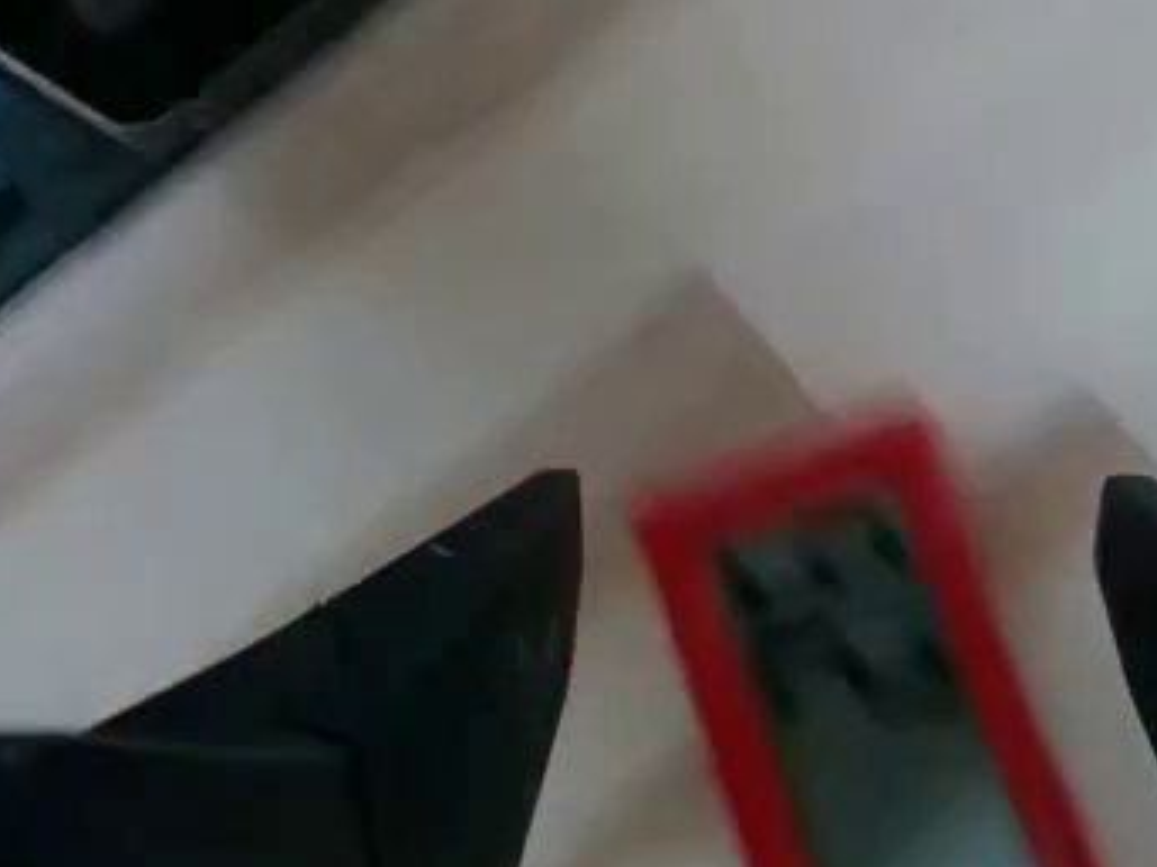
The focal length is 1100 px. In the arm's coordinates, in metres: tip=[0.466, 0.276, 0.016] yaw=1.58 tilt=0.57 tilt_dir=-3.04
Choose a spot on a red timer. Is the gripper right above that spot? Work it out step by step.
Red timer: at (898, 804)
Going straight down, the gripper lands at: (842, 526)
Gap right in the image ~ 0.006 m
Gap up in the image ~ -0.029 m
Image right, in the arm's axes = (cos(yaw), sin(yaw)) = (cos(1.58), sin(1.58)) = (-0.009, 1.000)
Image up, in the arm's axes = (-sin(yaw), cos(yaw)) = (-1.000, -0.009)
Move = gap right * image right + gap up * image up = 0.006 * (-0.009, 1.000) + (-0.029) * (-1.000, -0.009) = (0.029, 0.006) m
Goal = tip + move = (0.466, 0.276) + (0.029, 0.006) = (0.495, 0.282) m
Length of the move = sqrt(0.029**2 + 0.006**2) = 0.030 m
Lined up (within 0.02 m)? 0.030 >= 0.02, so no
